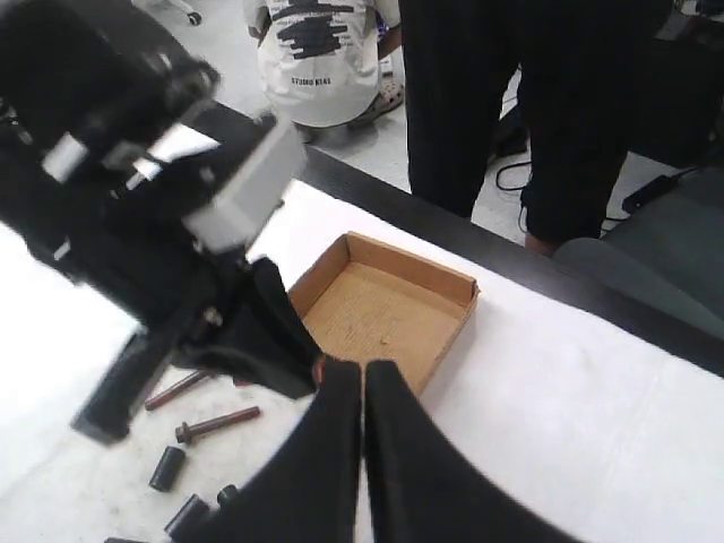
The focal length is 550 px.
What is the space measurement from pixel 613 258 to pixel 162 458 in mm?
514

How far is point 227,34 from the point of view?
262.3cm

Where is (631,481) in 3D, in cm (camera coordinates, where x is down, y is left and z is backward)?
(17.9, -20.4, -42.2)

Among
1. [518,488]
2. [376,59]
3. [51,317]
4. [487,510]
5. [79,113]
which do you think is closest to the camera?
[487,510]

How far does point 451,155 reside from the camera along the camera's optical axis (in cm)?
97.1

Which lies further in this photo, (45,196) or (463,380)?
(463,380)

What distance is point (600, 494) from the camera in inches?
16.53

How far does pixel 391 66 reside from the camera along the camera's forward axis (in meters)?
2.18

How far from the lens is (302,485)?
2.80 inches

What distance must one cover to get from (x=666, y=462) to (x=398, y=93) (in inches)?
69.54

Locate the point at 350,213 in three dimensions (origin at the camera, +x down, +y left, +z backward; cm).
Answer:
(-3.9, 1.5, -66.7)

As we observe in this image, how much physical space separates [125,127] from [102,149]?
0.01 metres

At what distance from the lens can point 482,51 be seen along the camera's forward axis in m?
0.79

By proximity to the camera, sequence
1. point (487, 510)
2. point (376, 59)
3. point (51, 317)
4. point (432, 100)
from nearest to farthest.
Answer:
point (487, 510), point (51, 317), point (432, 100), point (376, 59)

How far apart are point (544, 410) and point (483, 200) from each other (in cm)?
125.6

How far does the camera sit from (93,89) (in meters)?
0.21

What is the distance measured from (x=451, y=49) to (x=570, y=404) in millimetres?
534

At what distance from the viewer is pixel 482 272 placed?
0.58 metres

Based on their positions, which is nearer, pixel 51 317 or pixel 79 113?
pixel 79 113

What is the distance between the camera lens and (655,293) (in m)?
0.58

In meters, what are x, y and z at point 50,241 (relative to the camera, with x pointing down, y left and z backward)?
(-0.002, 0.133, -0.237)

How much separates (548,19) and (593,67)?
0.303ft

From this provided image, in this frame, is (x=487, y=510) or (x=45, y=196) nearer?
(x=487, y=510)
